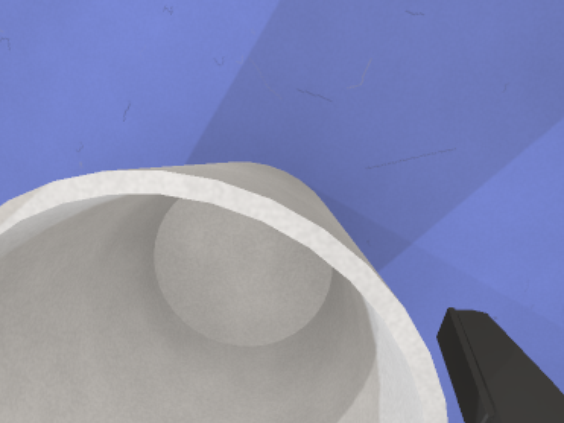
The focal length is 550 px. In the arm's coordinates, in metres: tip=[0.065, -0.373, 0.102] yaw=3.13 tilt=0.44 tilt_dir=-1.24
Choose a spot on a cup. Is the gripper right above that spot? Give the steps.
Cup: pixel (180, 402)
Where the gripper would land: (224, 214)
Gap right in the picture ≈ -0.007 m
Gap up in the picture ≈ -0.043 m
Picture right, in the arm's axes = (cos(yaw), sin(yaw)) = (cos(3.13), sin(3.13)) = (-1.000, 0.012)
Picture up, in the arm's axes = (-sin(yaw), cos(yaw)) = (-0.012, -1.000)
Move = gap right × picture right + gap up × picture up = -0.007 × (-1.000, 0.012) + (-0.043) × (-0.012, -1.000) = (0.008, 0.043) m
Target = tip + move = (0.065, -0.373) + (0.008, 0.043) = (0.073, -0.330) m
Length of the move = √(0.008² + 0.043²) = 0.044 m
Lined up (within 0.02 m)? 0.044 ≥ 0.02, so no
